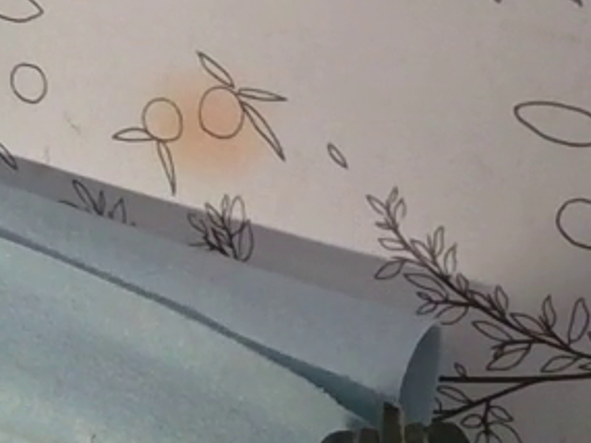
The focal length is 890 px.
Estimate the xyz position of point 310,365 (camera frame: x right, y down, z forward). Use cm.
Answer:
(0.2, 1.6, 10.4)

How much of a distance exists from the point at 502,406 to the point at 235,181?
4.3 cm

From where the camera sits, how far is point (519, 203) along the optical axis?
99 millimetres

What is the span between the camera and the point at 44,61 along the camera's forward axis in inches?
4.98

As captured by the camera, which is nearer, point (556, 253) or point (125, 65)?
point (556, 253)

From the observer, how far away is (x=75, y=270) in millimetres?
124

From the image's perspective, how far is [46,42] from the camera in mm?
126

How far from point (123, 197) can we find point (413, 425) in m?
0.054

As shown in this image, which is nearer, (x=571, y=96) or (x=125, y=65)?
(x=571, y=96)

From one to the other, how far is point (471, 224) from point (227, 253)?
0.110ft

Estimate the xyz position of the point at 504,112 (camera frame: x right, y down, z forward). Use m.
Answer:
(0.024, -0.012, 0.098)

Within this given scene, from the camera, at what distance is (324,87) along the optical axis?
108 mm

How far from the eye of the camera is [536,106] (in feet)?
0.316

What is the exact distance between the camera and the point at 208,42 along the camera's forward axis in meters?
0.114

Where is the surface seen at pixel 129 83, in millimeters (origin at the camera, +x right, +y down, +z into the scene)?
(-22, -19, 121)

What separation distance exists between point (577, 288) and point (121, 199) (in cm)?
6.2

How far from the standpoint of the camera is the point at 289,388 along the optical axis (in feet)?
0.349

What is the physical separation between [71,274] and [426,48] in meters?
0.057

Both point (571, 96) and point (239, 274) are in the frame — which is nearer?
point (571, 96)

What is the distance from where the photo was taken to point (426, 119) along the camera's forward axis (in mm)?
102

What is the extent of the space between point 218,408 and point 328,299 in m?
0.020
